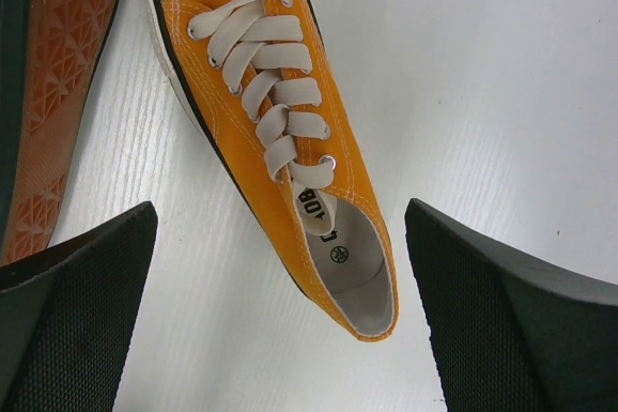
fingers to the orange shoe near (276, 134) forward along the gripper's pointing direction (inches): 2.1
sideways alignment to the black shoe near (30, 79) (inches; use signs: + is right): -3.9
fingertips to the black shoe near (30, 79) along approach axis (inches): 2.0
